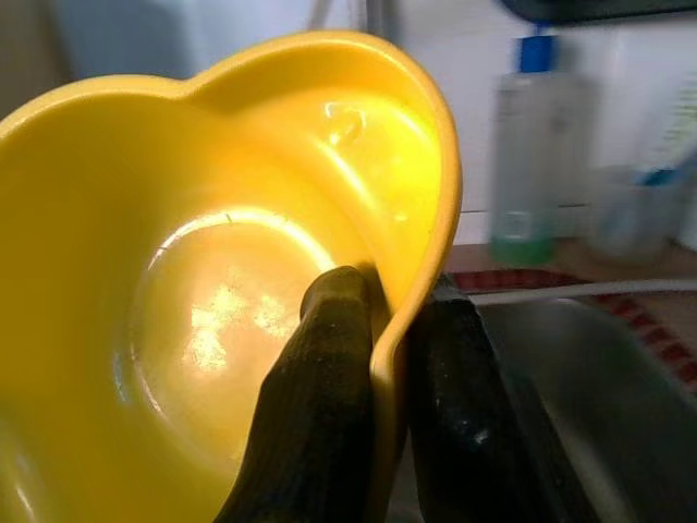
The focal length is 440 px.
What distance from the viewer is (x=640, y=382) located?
32.6 cm

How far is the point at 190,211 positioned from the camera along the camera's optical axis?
127 millimetres

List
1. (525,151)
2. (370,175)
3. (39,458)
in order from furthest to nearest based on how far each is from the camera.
1. (525,151)
2. (39,458)
3. (370,175)

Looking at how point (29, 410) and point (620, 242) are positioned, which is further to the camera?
point (620, 242)

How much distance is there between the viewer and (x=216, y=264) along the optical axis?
12.9cm

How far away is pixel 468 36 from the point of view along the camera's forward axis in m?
0.40

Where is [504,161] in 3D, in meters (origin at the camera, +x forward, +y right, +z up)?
(0.397, 0.143, 0.085)

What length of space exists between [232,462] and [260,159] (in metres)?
0.08

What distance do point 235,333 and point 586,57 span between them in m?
0.43

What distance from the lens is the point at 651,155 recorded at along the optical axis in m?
0.39

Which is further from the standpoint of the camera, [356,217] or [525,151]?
[525,151]

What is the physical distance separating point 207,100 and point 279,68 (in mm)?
18

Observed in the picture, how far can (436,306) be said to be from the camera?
0.07 meters

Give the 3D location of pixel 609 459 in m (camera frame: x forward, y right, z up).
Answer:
(0.362, 0.218, -0.172)

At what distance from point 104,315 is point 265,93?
0.09m

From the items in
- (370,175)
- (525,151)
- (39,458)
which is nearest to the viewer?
(370,175)

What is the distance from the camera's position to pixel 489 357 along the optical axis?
61 mm

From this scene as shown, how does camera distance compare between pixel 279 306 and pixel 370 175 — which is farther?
pixel 279 306

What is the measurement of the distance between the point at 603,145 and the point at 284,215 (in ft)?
1.41

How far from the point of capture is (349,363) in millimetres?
62

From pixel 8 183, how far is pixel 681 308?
433 millimetres

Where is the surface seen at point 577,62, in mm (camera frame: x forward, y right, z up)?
(404, 214, 179)

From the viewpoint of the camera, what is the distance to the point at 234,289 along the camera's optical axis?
127 mm
